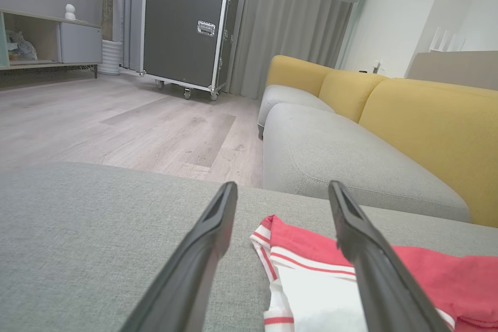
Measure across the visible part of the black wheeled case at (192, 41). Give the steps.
Actual span ~ 71.1 cm
Opposite edges: (144, 38), (223, 44)
Span in pixels = sqrt((223 - 144)**2 + (44 - 38)**2) = 79 px
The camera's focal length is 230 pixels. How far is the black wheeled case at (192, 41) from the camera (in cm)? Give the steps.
Distance = focal length * actual span / span in pixels = 230 * 71.1 / 79 = 207.0 cm
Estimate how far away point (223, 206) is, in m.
0.09
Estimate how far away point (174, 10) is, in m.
2.00
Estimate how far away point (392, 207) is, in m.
0.58
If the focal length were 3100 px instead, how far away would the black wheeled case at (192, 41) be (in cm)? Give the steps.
Distance = focal length * actual span / span in pixels = 3100 * 71.1 / 79 = 2790.0 cm
